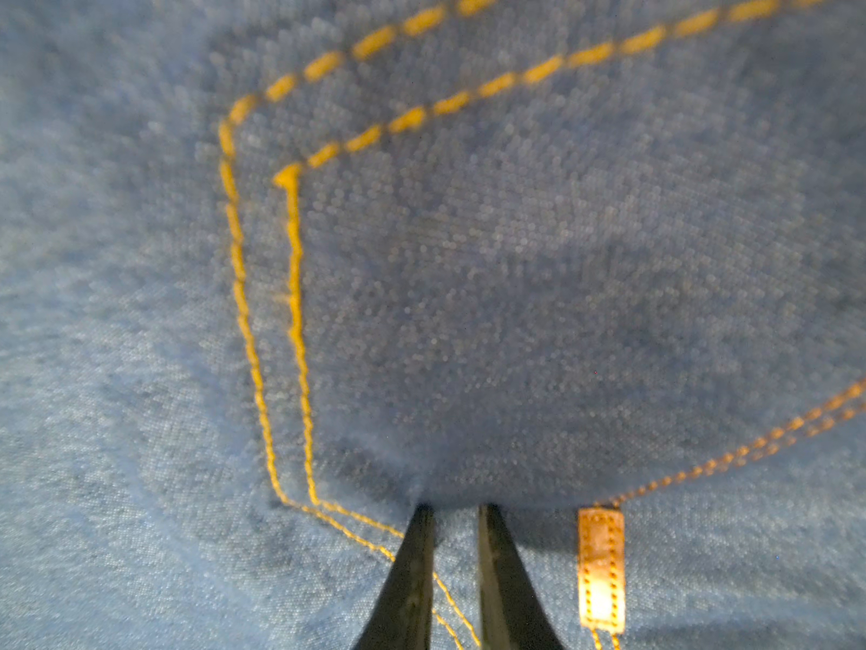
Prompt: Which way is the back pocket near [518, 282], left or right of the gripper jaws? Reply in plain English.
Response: Aligning the TCP with the back pocket near [518, 282] requires a shift to the right.

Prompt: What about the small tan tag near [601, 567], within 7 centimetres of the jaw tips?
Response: Yes.

